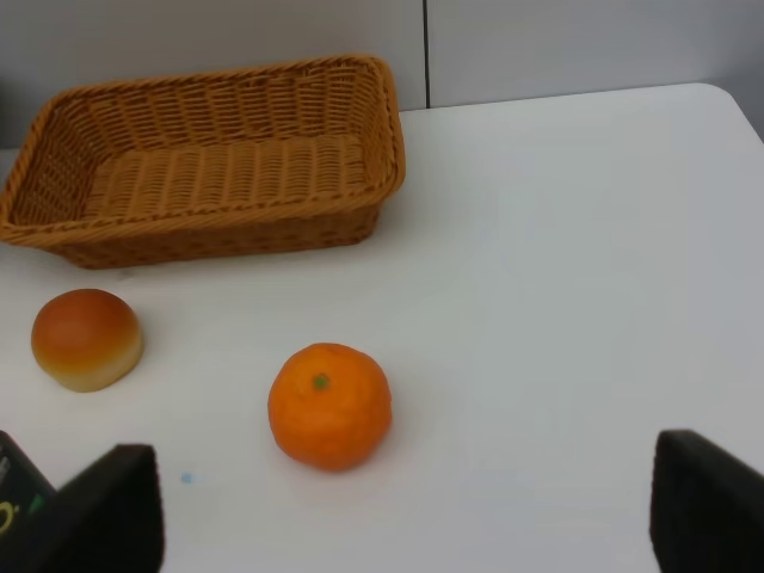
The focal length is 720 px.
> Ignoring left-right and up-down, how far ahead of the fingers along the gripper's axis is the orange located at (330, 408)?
About 24.1 cm.
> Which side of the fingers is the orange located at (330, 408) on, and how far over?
Left: 3.1 cm.
